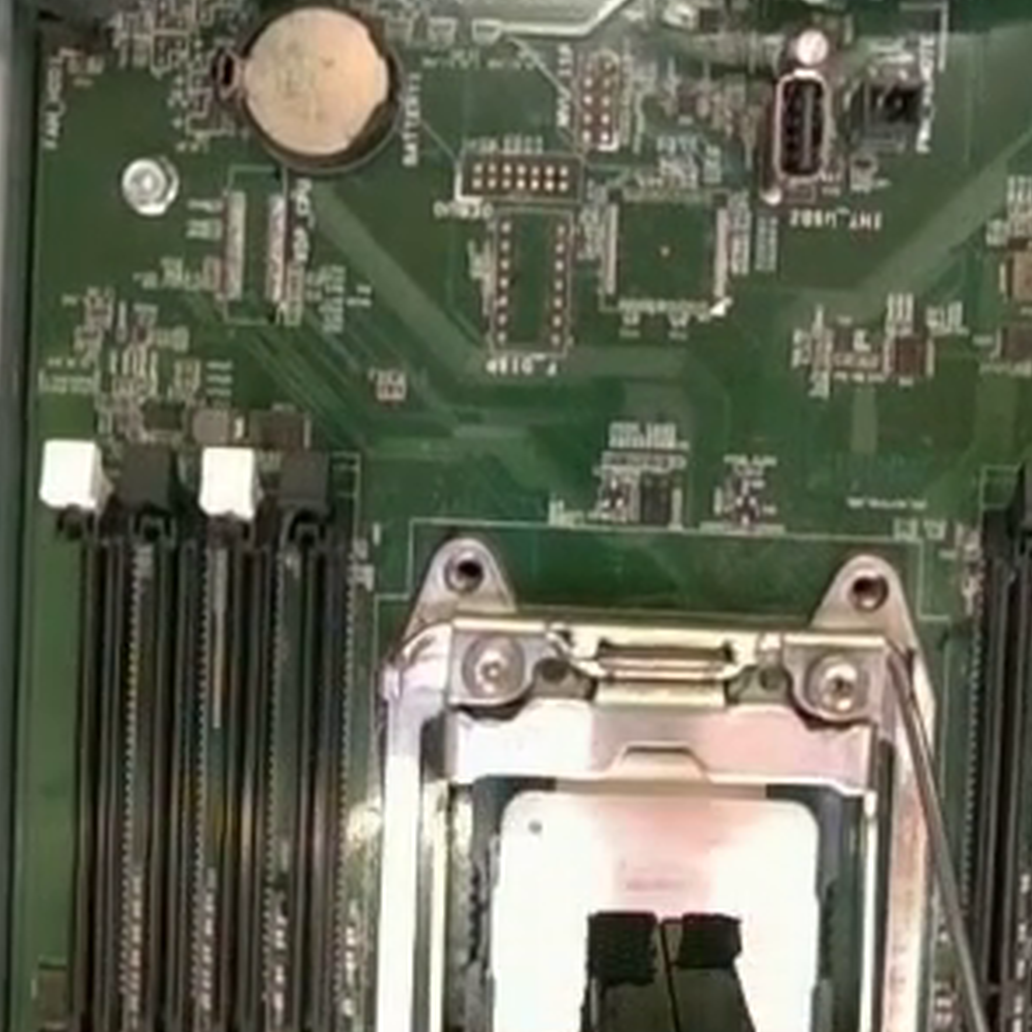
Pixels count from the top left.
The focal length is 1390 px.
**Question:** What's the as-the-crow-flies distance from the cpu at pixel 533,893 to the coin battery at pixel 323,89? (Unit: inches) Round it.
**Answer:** around 4 in

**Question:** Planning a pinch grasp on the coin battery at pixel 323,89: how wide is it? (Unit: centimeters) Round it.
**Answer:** around 2 cm

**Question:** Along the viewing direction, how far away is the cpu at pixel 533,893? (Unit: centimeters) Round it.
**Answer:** around 19 cm

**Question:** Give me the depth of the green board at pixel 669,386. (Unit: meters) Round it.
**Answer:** around 0.19 m

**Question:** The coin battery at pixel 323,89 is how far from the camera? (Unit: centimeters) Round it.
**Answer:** around 19 cm

